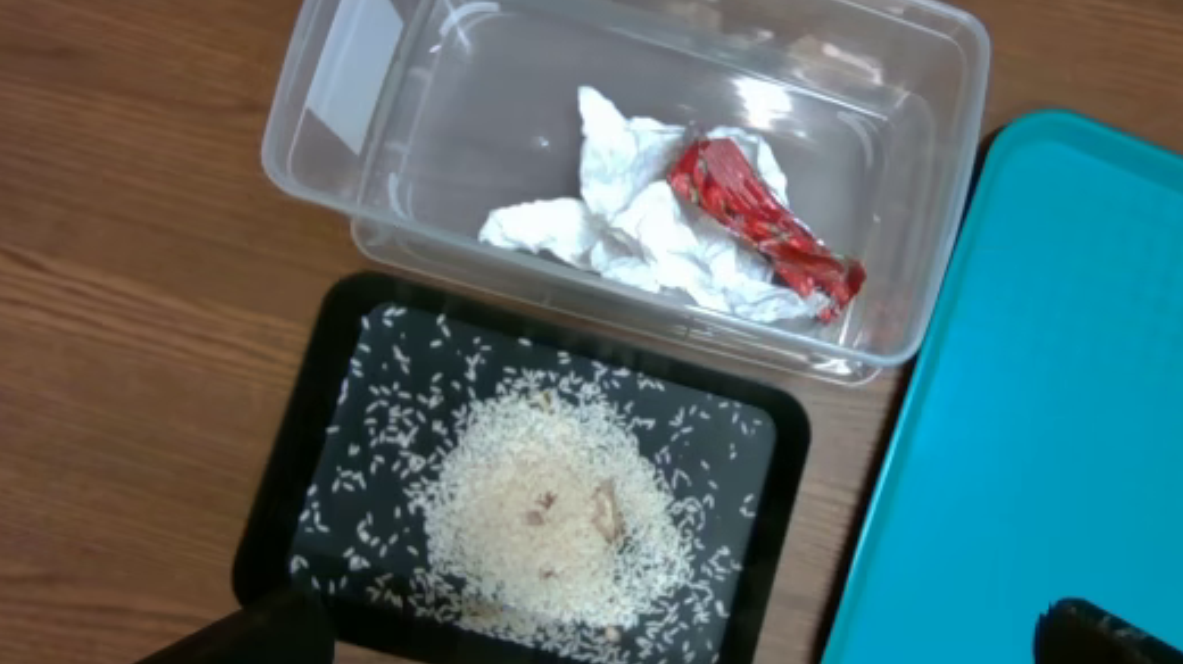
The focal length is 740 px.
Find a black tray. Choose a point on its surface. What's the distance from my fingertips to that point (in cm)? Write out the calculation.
Where the fingertips would meet: pixel (679, 627), depth ≈ 9.5 cm
Black tray: pixel (374, 308), depth ≈ 42.3 cm
Forward = object depth − fingertip depth = 42.3 − 9.5 = 32.8 cm
Right of the fingertips ≈ -17.8 cm
Down from the fingertips ≈ -6.7 cm
Total distance = √(forward² + right² + down²) = √(32.8² + (-17.8)² + (-6.7)²) = 37.9 cm
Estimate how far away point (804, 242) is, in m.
0.415
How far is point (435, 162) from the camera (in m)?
0.434
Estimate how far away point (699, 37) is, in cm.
44.8
